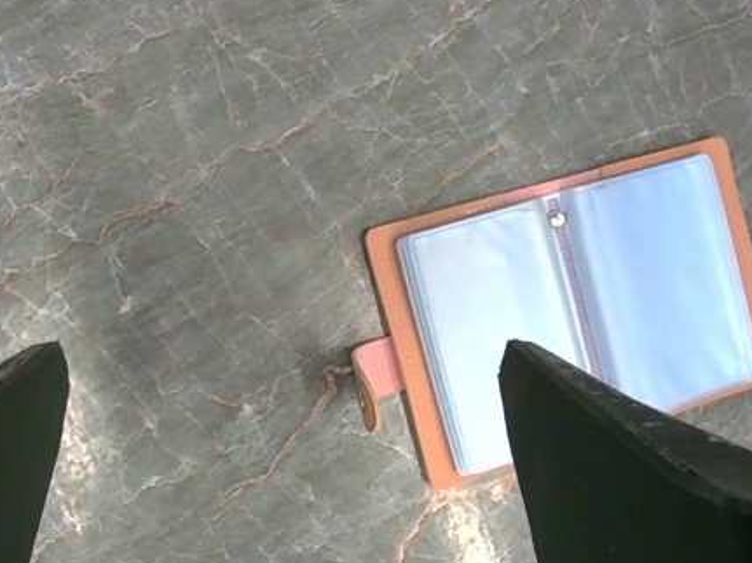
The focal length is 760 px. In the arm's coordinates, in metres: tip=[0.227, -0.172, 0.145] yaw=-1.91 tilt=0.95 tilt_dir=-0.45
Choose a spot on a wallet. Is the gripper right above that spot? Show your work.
Wallet: at (592, 265)
Where the gripper would land: (233, 342)
Gap right in the image: about 0.140 m
Gap up in the image: about 0.029 m
Image right, in the arm's axes = (cos(yaw), sin(yaw)) = (cos(-1.91), sin(-1.91)) = (-0.333, -0.943)
Image up, in the arm's axes = (-sin(yaw), cos(yaw)) = (0.943, -0.333)
Move = gap right * image right + gap up * image up = 0.140 * (-0.333, -0.943) + 0.029 * (0.943, -0.333) = (-0.019, -0.142) m
Target = tip + move = (0.227, -0.172) + (-0.019, -0.142) = (0.208, -0.314) m
Distance to move = sqrt((-0.019)^2 + (-0.142)^2) = 0.143 m
Lined up (within 0.02 m)? 0.143 >= 0.02, so no
